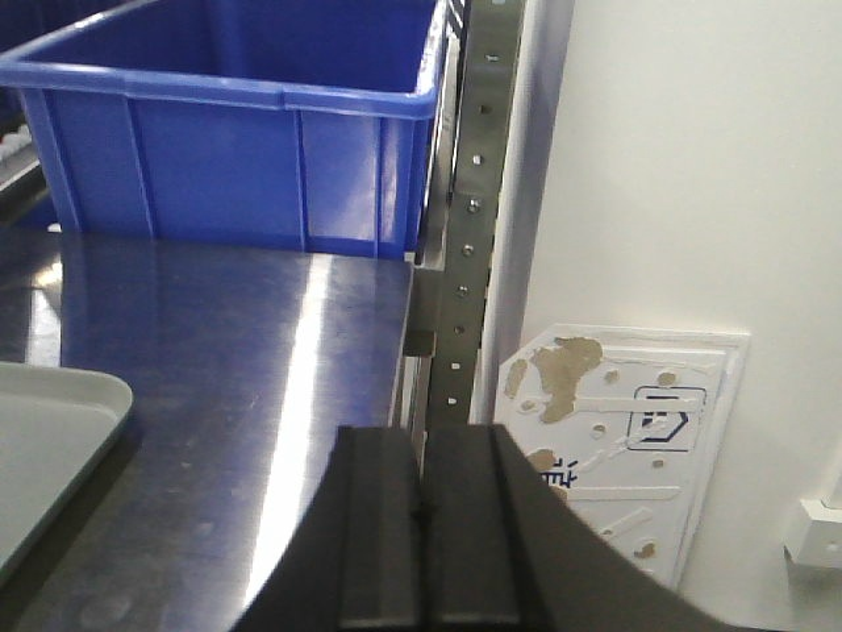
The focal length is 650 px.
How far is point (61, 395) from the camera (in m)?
0.352
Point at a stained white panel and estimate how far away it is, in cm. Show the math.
Position in the image: (619, 421)
Endpoints: (498, 394), (715, 462)
Size in pixels = √((715 - 498)² + (462 - 394)²) = 227 px
Physical size ≈ 32.5 cm
Depth = focal length · physical size / size in pixels = 650 · 32.5 / 227 = 93.1 cm
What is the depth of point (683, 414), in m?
0.878
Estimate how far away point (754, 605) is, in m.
1.032
